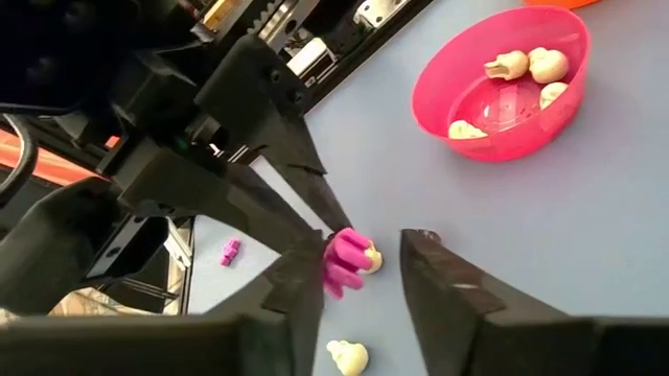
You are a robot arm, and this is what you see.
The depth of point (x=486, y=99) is 280 millimetres.
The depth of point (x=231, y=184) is 124 millimetres.
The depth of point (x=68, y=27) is 93 millimetres.
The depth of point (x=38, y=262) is 118 millimetres.
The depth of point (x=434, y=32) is 380 millimetres.
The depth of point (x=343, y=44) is 452 millimetres.
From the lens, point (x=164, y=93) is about 117 millimetres away.
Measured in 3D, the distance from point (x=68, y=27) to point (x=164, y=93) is 30 millimetres.
